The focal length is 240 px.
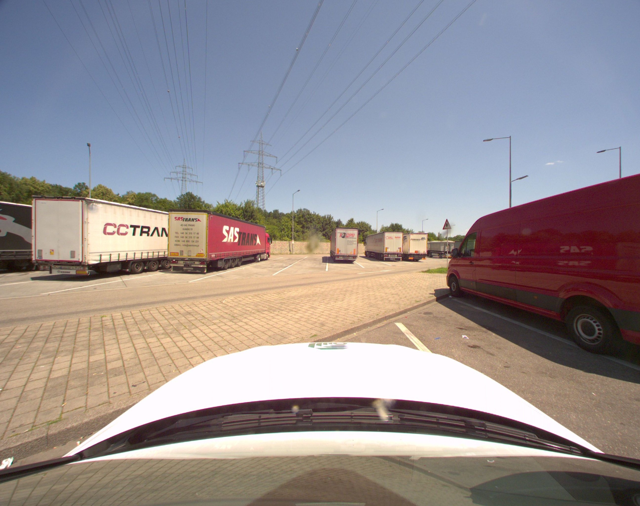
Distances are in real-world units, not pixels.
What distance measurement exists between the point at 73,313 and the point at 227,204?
40.9 meters

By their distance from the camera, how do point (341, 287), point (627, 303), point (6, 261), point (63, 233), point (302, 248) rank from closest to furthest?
point (627, 303), point (341, 287), point (63, 233), point (6, 261), point (302, 248)

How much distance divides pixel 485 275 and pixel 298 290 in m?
5.52

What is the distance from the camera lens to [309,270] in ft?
62.7

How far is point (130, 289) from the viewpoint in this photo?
9874mm

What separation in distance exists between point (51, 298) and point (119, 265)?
5.49 m

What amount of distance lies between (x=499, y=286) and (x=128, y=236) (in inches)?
691

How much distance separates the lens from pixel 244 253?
21524mm

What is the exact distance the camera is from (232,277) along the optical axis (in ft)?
46.1

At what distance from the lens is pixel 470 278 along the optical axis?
22.9ft

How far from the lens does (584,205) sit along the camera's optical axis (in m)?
3.76

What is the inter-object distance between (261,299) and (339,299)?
88.2 inches

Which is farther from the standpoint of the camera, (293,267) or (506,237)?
(293,267)

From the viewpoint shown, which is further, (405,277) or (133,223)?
(133,223)

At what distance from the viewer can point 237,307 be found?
595cm

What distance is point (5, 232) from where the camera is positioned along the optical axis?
13.3 metres

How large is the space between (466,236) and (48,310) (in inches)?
462

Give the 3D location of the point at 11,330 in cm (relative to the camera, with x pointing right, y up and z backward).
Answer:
(-545, -135, -417)

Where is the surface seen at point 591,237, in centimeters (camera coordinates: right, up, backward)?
(400, 21, -359)

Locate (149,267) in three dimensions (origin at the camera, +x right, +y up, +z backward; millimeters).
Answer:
(-11553, -1057, -15764)

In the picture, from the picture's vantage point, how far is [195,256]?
1510cm

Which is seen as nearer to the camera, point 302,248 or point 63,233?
point 63,233

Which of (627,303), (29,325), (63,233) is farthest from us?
(63,233)
